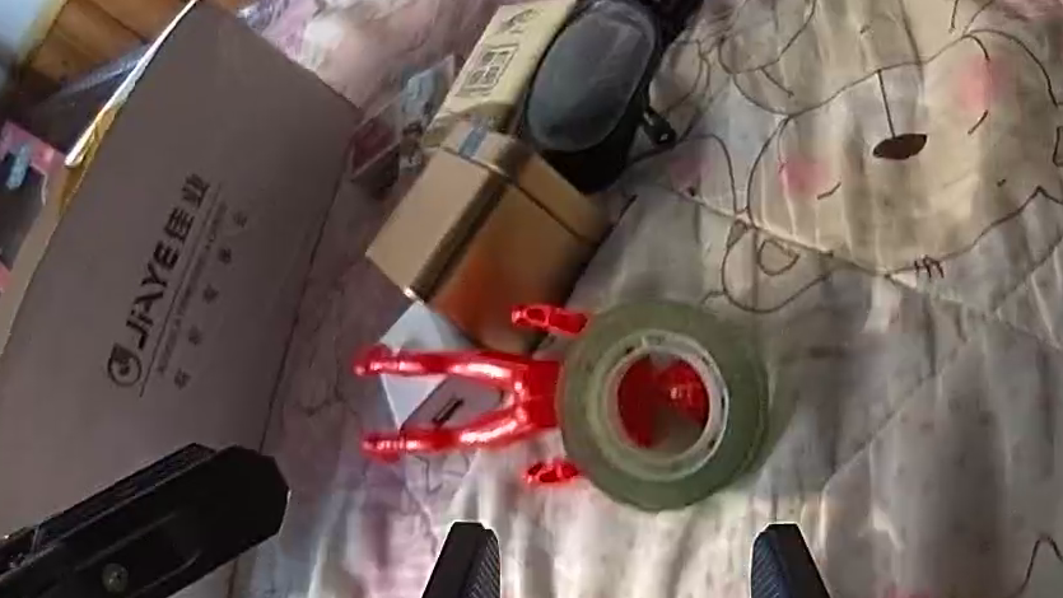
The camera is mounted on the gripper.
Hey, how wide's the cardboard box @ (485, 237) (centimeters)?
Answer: I'd put it at 5.8 centimeters.
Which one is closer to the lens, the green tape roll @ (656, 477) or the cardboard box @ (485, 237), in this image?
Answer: The green tape roll is nearer the lens.
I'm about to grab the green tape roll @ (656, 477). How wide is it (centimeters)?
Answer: I'd estimate 4.9 centimeters.
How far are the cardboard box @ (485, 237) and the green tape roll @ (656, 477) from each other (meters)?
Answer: roughly 0.084 meters
